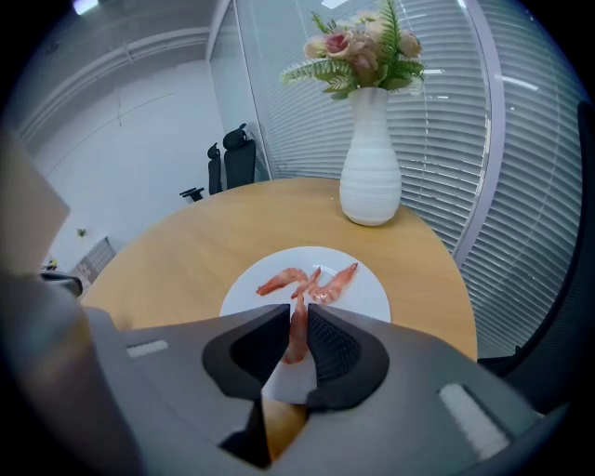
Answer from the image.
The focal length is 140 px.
At what distance from the camera does the shrimp seen at (296,337) appear? Report lengths in cm.
9.5cm.
I wonder if the plate is further away from the camera than pixel (234,176).
No.
What's the distance between pixel (212,259) and pixel (404,143)? Report lengths in cm.
52.8cm.
